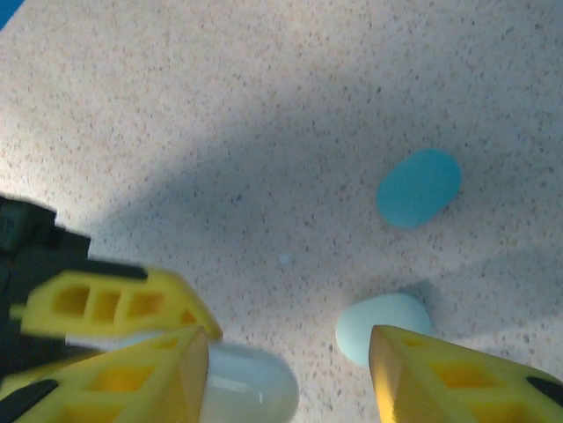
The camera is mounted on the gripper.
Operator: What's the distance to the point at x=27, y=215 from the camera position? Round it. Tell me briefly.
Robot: Looks like 13 centimetres.
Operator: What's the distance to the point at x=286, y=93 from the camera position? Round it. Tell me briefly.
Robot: Looks like 30 centimetres.
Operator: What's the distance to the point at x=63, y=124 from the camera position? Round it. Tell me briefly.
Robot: Looks like 36 centimetres.
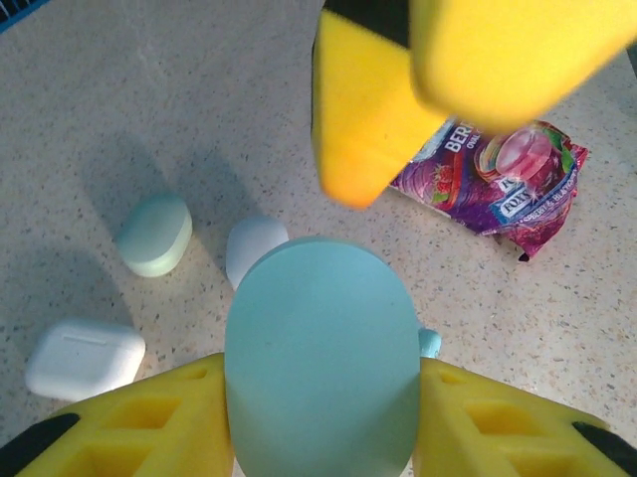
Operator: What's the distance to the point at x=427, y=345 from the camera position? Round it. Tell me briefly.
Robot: Looks like 23 centimetres.
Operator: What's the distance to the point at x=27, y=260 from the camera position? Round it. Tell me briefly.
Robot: Looks like 27 centimetres.
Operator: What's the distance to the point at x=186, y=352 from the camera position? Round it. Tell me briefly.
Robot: Looks like 23 centimetres.
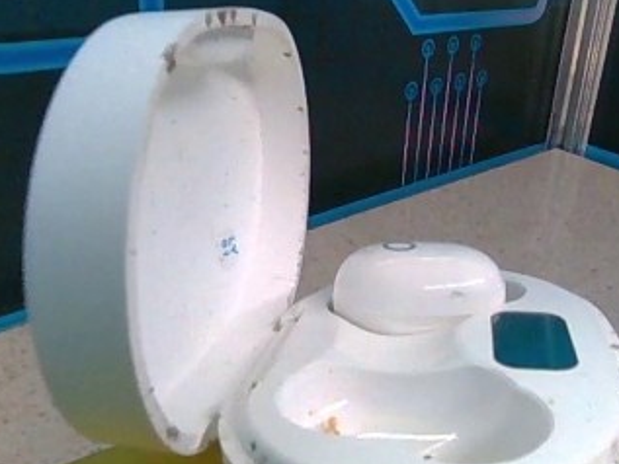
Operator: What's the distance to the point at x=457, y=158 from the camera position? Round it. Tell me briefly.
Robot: Looks like 79 centimetres.
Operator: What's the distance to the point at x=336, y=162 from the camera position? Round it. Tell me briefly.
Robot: Looks like 67 centimetres.
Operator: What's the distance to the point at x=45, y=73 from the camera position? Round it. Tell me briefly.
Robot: Looks like 48 centimetres.
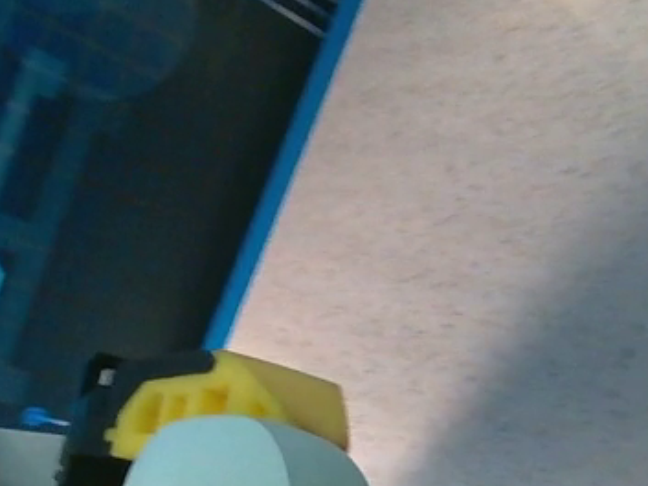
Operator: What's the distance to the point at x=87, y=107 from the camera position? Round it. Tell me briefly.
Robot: Looks like 64 centimetres.
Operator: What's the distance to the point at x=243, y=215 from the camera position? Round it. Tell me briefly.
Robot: Looks like 73 centimetres.
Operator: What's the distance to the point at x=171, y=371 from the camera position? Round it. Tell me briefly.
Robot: Looks like 17 centimetres.
